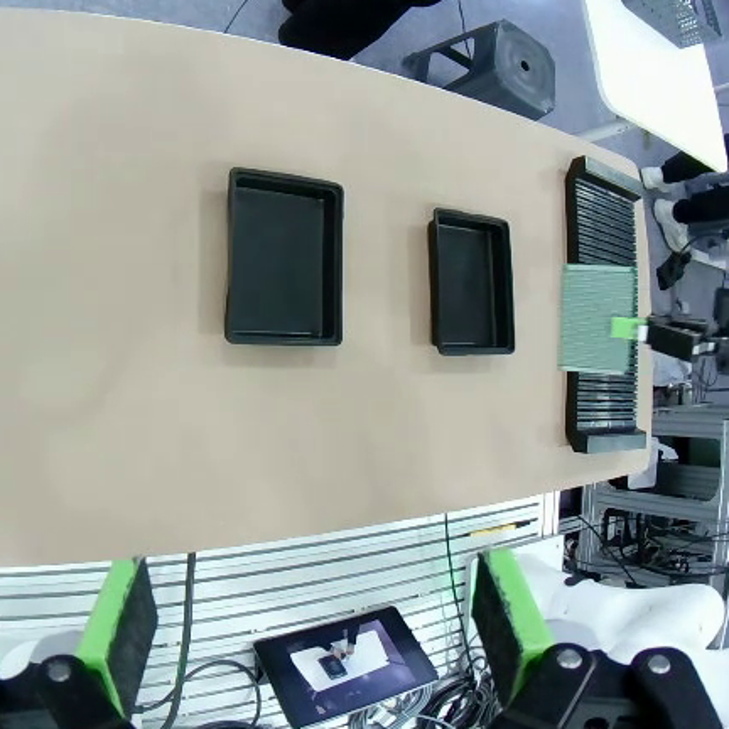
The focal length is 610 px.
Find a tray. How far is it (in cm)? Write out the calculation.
Pixel: (286, 220)
Opposite edges: (283, 342), (287, 175)
Size in pixels = √((287 − 283)² + (342 − 175)²) = 167 px
Physical size ≈ 18.8 cm
Depth = focal length × physical size ÷ size in pixels = 610 × 18.8 ÷ 167 = 68.7 cm
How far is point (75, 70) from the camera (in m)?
0.56
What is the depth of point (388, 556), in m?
0.92
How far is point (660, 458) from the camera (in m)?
2.05
